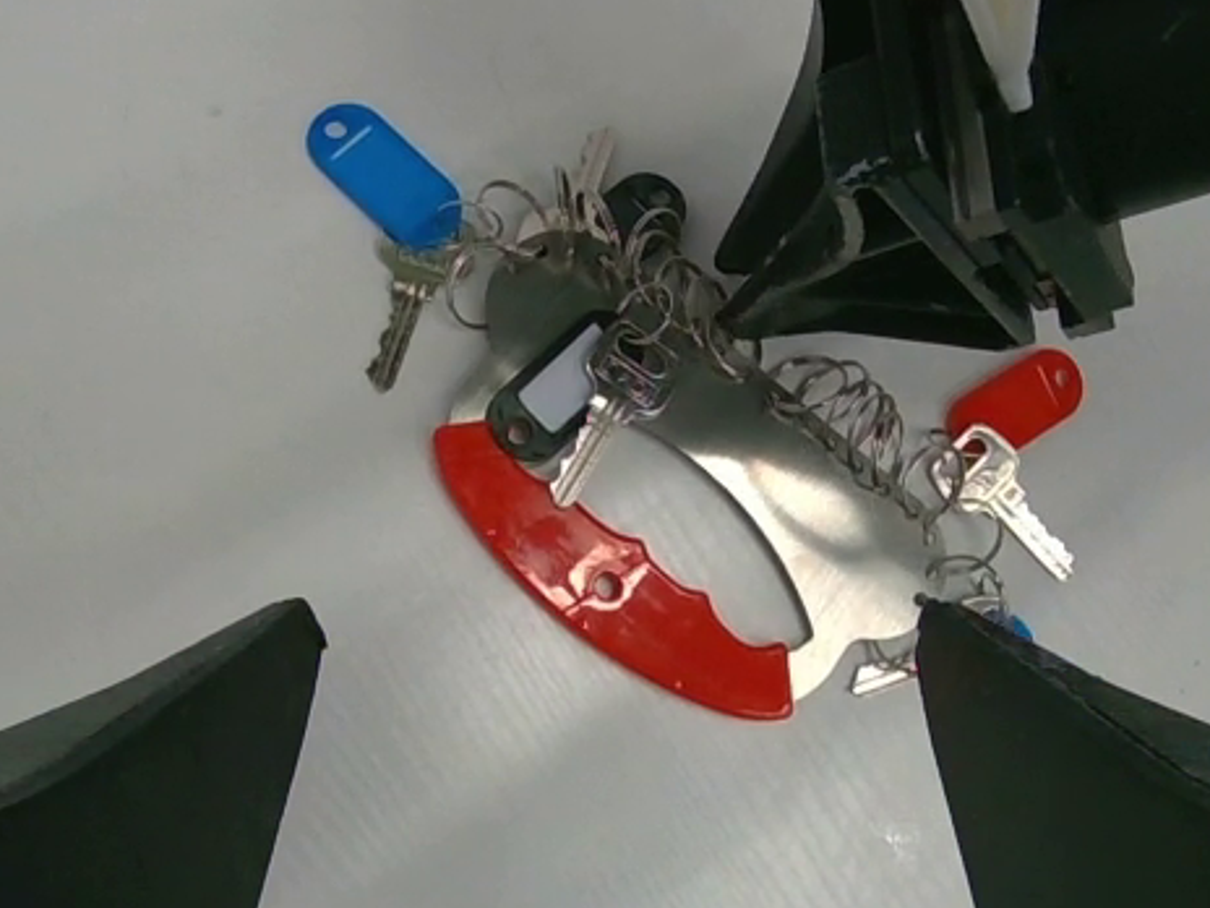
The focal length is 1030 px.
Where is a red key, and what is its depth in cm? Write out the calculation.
Location: (1031, 397)
Endpoints: (998, 375), (1040, 438)
Apparent span = √((1040 − 998)² + (438 − 375)²) = 76 px
True span ≈ 2.2 cm
Depth = focal length × true span / apparent span = 1030 × 2.2 / 76 = 29.8 cm
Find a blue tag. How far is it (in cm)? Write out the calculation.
Location: (366, 157)
Endpoints: (319, 115), (453, 239)
Apparent span = √((453 − 319)² + (239 − 115)²) = 183 px
True span ≈ 5.0 cm
Depth = focal length × true span / apparent span = 1030 × 5.0 / 183 = 28.1 cm
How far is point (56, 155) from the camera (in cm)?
26.6
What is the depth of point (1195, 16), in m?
0.164
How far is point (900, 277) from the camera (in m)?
0.230
